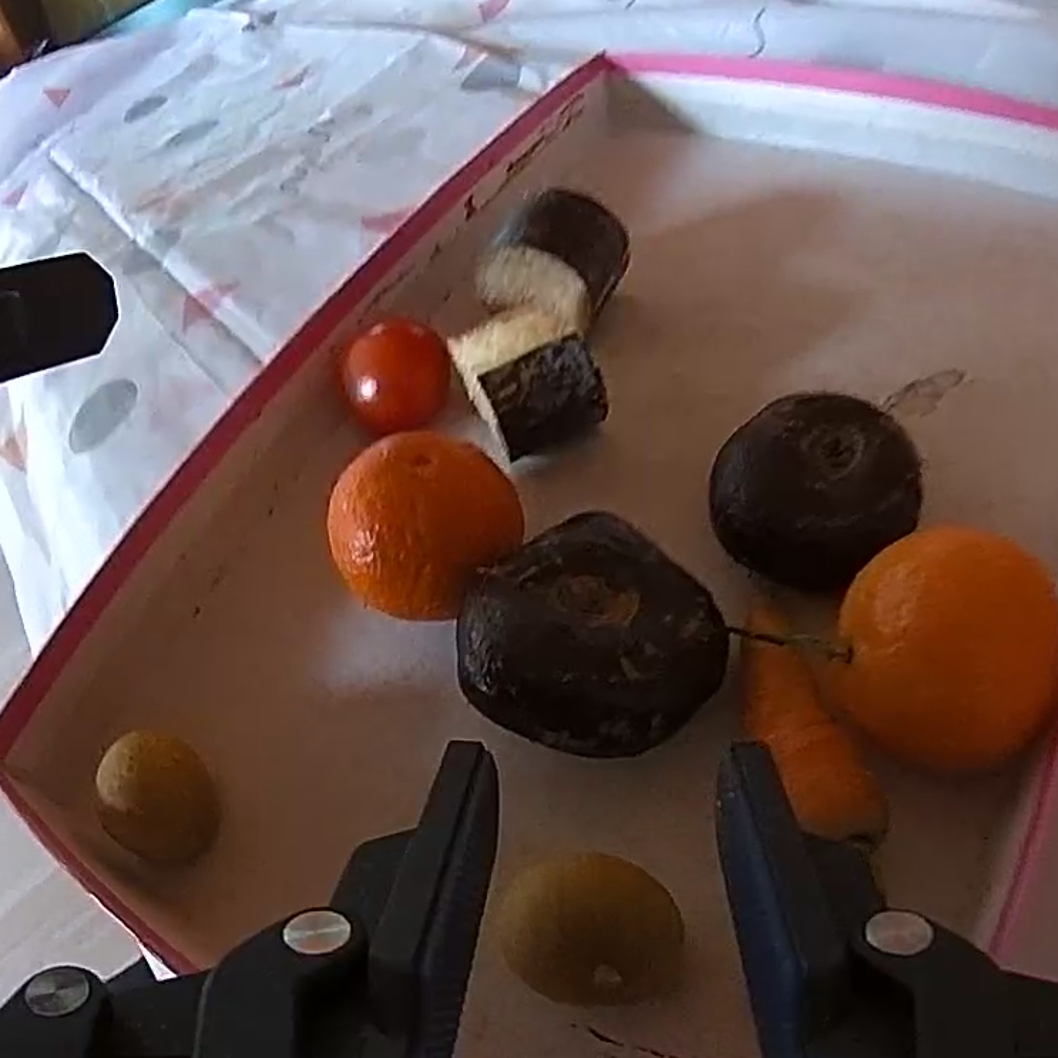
Compared with the large dark fruit seen at (588, 641), the shallow pink-rimmed box seen at (927, 248) is, in distance from the camera, farther.
The large dark fruit seen at (588, 641) is the target; the vertical direction the shallow pink-rimmed box seen at (927, 248) needs to travel in the image is down.
For the tomato seen at (397, 365) to get to the shallow pink-rimmed box seen at (927, 248), it must be dragged across the image to the right.
The way the tomato seen at (397, 365) must go, vertically in the frame, to land at the large dark fruit seen at (588, 641) is down.
Moving the large dark fruit seen at (588, 641) over to the tomato seen at (397, 365) requires a horizontal shift in the frame to the left.
